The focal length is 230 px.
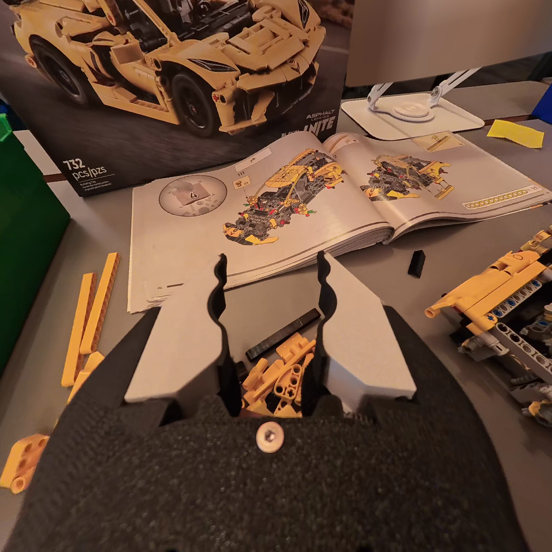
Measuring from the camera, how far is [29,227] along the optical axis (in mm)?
211

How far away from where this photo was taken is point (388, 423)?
5.6 centimetres

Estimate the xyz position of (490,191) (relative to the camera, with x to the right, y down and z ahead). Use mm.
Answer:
(284, -112, 307)

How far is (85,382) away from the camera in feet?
0.210

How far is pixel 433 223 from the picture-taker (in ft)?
0.833

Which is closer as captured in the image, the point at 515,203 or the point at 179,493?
the point at 179,493

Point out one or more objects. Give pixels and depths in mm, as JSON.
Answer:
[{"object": "booklet", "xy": [298, 209], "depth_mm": 254}, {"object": "flat black beam", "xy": [283, 334], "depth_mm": 187}, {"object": "green bin", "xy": [24, 239], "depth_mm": 204}]

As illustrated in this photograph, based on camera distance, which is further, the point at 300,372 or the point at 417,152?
the point at 417,152

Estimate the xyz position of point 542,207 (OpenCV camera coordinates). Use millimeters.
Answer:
(334, -86, 291)

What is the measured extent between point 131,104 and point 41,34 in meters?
0.071

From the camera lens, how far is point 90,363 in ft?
0.582

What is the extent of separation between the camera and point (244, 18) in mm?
240

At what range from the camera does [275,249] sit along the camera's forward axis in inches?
9.39

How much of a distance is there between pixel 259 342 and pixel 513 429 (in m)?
0.184

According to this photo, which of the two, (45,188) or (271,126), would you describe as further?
(271,126)

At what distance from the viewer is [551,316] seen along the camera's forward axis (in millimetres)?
164

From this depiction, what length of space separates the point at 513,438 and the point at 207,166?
413mm

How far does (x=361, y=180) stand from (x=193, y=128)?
219mm
